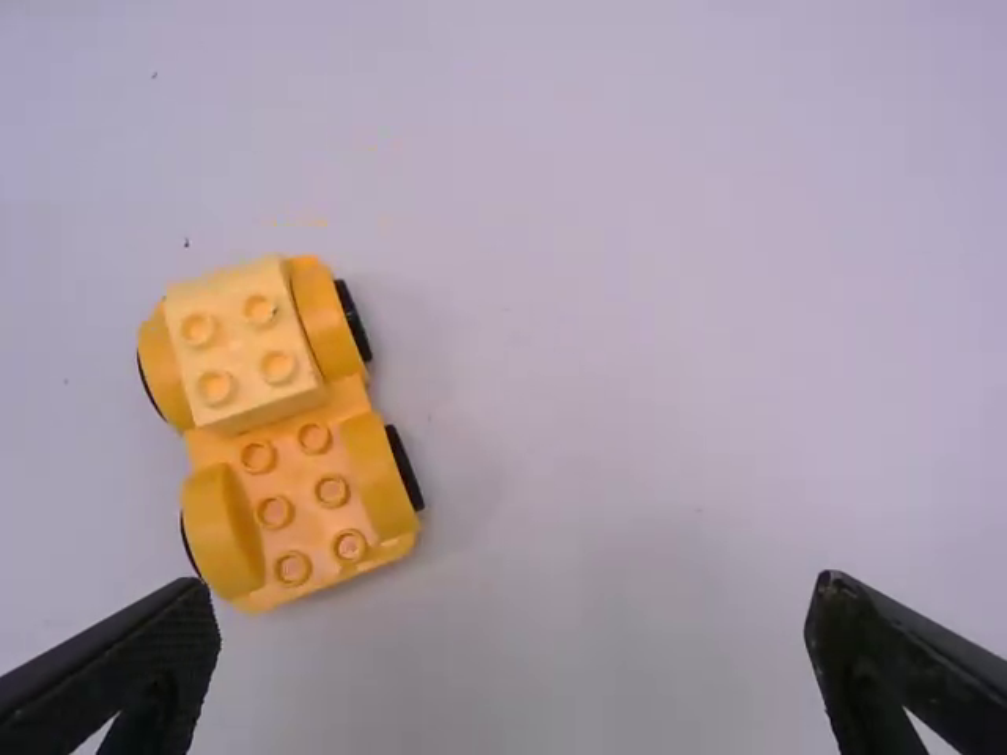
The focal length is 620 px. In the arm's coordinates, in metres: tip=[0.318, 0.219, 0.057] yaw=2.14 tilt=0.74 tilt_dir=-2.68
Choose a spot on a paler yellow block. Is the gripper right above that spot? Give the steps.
Paler yellow block: at (246, 342)
Spot straight below the gripper: (482, 588)
Offset right in the image ≈ -0.062 m
Offset up in the image ≈ 0.062 m
Image right, in the arm's axes = (cos(yaw), sin(yaw)) = (cos(2.14), sin(2.14)) = (-0.539, 0.842)
Image up, in the arm's axes = (-sin(yaw), cos(yaw)) = (-0.842, -0.539)
Move = offset right * image right + offset up * image up = -0.062 * (-0.539, 0.842) + 0.062 * (-0.842, -0.539) = (-0.019, -0.086) m
New position = tip + move = (0.318, 0.219) + (-0.019, -0.086) = (0.299, 0.133) m
Distance to move = sqrt((-0.019)^2 + (-0.086)^2) = 0.088 m
Lined up (within 0.02 m)? 0.088 >= 0.02, so no
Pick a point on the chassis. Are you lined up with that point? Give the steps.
Chassis: at (302, 505)
Spot straight below the gripper: (482, 588)
Offset right in the image ≈ -0.050 m
Offset up in the image ≈ 0.022 m
Image right, in the arm's axes = (cos(yaw), sin(yaw)) = (cos(2.14), sin(2.14)) = (-0.539, 0.842)
Image up, in the arm's axes = (-sin(yaw), cos(yaw)) = (-0.842, -0.539)
Move = offset right * image right + offset up * image up = -0.050 * (-0.539, 0.842) + 0.022 * (-0.842, -0.539) = (0.008, -0.054) m
New position = tip + move = (0.318, 0.219) + (0.008, -0.054) = (0.326, 0.165) m
Distance to move = sqrt(0.008^2 + (-0.054)^2) = 0.055 m
Lined up (within 0.02 m)? 0.055 >= 0.02, so no
